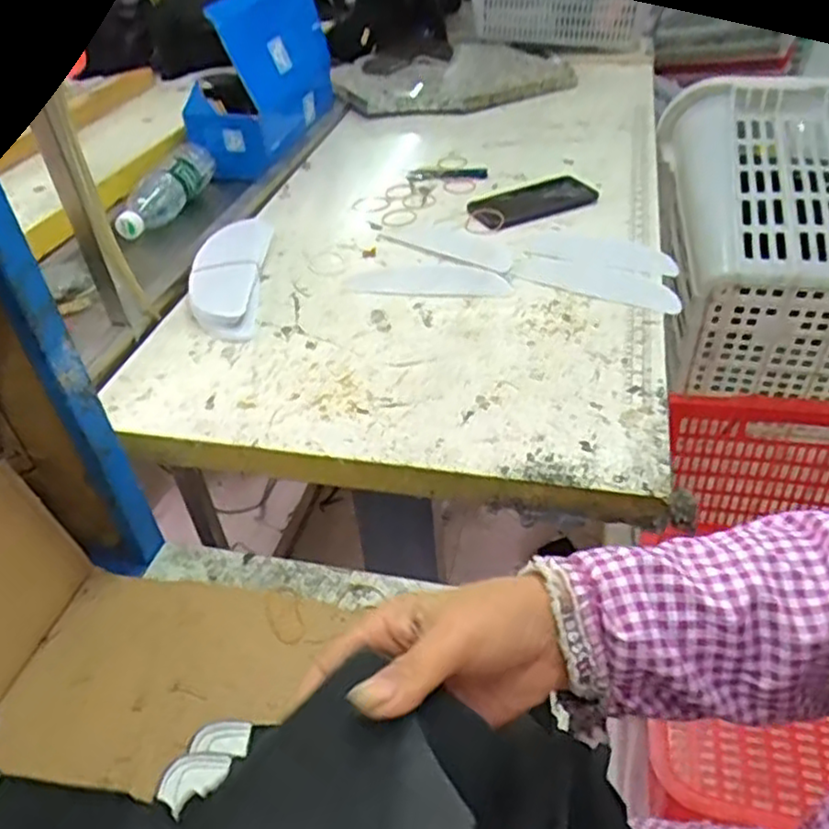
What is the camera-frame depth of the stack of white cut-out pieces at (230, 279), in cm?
84.9
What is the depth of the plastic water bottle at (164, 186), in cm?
105.8
